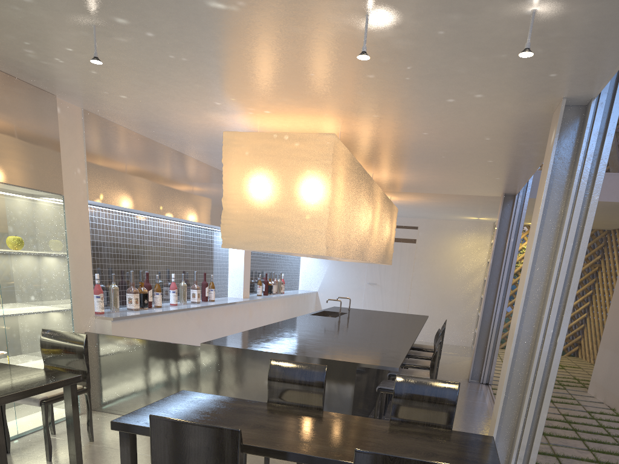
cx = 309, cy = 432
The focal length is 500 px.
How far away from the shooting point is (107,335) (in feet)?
7.07

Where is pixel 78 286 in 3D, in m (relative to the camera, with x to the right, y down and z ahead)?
(-0.98, -0.62, 2.10)

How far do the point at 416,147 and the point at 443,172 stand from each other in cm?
57

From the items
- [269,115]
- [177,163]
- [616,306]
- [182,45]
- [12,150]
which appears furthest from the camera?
[616,306]

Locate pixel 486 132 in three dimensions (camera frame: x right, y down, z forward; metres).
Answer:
(0.66, -1.11, 1.85)

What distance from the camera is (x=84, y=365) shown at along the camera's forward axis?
1.82 metres

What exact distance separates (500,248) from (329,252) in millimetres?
1849

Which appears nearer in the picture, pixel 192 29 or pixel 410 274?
pixel 192 29

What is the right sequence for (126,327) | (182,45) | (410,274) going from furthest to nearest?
(410,274)
(126,327)
(182,45)

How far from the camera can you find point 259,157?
6.18 ft

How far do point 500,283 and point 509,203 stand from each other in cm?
50

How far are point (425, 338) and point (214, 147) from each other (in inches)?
134

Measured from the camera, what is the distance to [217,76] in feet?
4.90

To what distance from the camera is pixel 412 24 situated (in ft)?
3.56

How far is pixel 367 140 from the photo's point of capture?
83.0 inches

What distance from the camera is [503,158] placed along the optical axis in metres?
2.24

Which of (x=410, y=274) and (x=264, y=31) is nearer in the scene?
(x=264, y=31)

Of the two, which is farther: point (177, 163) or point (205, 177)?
point (205, 177)

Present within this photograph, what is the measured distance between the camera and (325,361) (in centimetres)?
193

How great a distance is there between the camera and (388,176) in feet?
9.52

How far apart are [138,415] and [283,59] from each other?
3.36ft

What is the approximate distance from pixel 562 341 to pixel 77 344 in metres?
1.68

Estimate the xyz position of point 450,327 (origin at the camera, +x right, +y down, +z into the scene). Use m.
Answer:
(1.50, -1.11, 5.29)
